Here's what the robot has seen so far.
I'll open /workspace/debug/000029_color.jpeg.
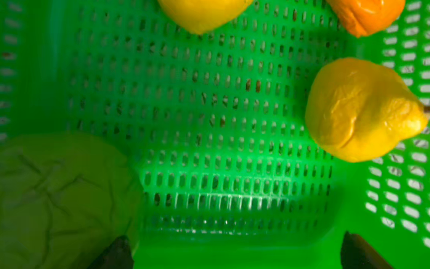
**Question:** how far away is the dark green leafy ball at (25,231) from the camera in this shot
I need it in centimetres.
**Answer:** 9.1 cm

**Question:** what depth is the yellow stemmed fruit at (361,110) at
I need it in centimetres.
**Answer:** 12.0 cm

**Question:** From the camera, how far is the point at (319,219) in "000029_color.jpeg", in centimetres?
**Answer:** 17.8 cm

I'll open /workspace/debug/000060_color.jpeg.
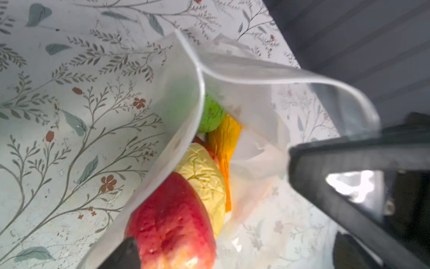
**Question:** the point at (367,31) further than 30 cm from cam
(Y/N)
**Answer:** Y

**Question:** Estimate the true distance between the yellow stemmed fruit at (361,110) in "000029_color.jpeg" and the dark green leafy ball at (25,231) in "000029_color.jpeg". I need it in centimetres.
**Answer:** 14.1 cm

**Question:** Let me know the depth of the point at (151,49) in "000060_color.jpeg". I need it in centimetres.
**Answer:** 33.8 cm

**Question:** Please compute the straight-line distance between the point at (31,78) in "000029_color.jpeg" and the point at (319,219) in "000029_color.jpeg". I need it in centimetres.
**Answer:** 18.9 cm

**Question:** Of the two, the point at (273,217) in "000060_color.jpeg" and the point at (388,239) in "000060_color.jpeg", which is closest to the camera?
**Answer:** the point at (388,239) in "000060_color.jpeg"

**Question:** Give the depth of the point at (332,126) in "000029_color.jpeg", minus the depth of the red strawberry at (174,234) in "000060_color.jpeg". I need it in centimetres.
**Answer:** -3.4 cm

